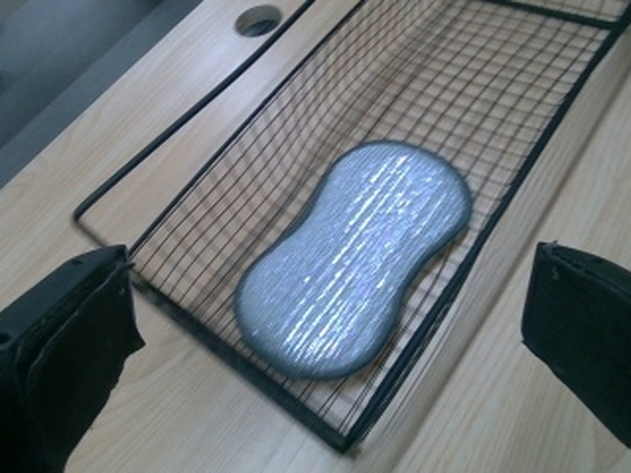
> depth from camera for the grey sponge at (357, 255)
10.3 in
> Identify whichever of point (541, 69) and point (194, 69) lies farther from the camera.
Point (194, 69)
> what is distance of point (75, 58) to the camera
57.6 in
> Give the range difference of point (68, 46) relative to point (509, 328).
49.5 in
> Estimate depth: point (111, 97).
15.9 in
